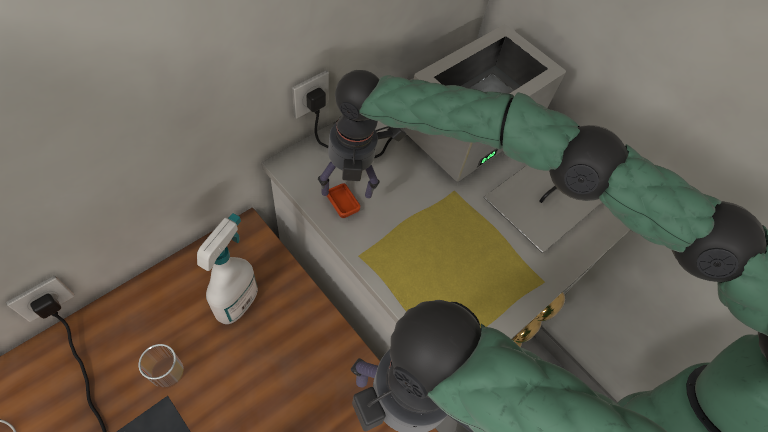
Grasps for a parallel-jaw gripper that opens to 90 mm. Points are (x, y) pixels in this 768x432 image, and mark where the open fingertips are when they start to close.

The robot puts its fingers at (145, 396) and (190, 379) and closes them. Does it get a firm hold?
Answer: No

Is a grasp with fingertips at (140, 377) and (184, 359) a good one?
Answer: Yes

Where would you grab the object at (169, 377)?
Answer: [[146, 387], [184, 353]]

